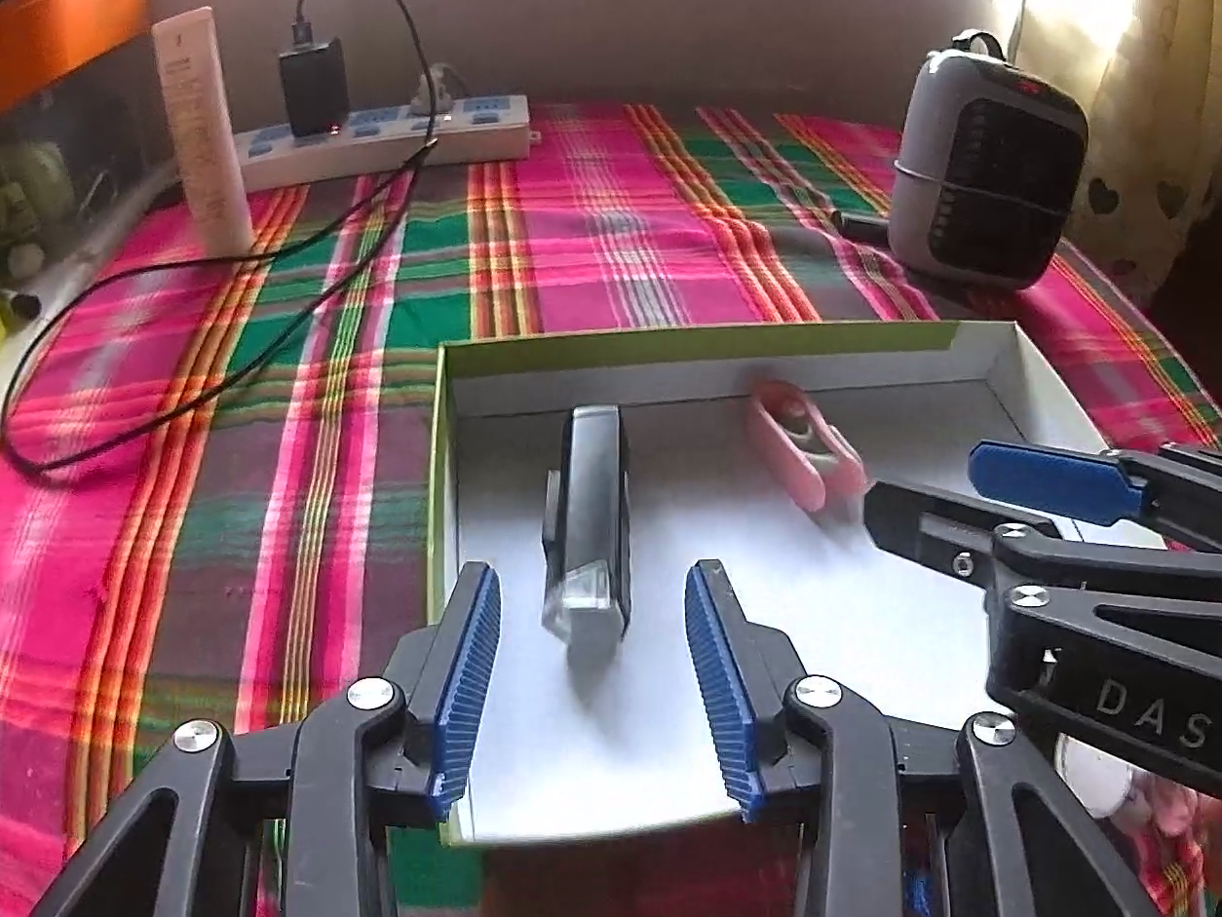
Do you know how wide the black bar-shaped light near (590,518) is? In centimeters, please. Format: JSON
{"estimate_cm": 2.3}

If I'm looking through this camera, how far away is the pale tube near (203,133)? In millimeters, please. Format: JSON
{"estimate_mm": 241}

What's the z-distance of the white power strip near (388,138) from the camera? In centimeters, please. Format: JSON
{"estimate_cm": 35.4}

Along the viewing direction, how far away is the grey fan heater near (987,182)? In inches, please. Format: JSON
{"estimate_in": 9.8}

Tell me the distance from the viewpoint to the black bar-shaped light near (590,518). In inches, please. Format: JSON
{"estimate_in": 6.1}

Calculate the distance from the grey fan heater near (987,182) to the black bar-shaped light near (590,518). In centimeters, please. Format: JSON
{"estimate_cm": 27.4}

